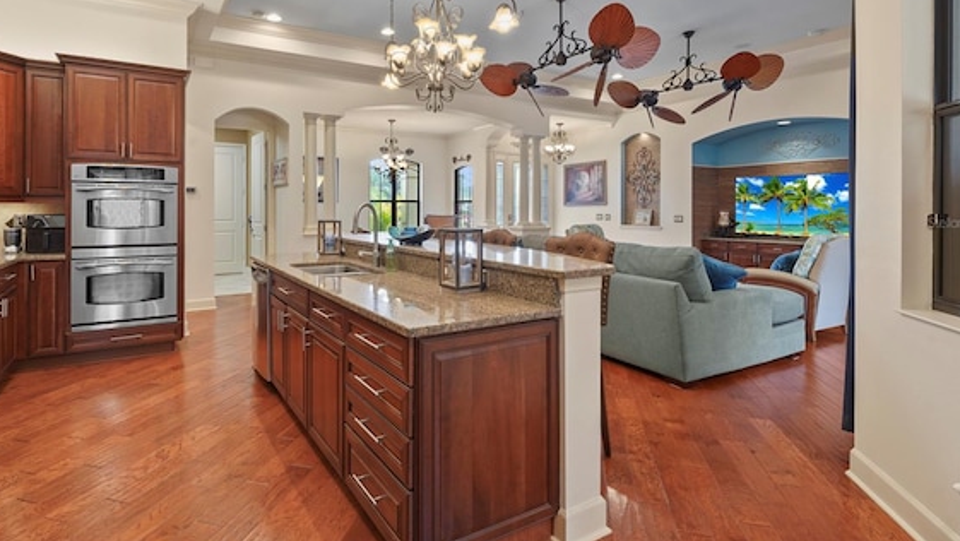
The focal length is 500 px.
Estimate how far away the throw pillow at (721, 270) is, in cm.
380.7
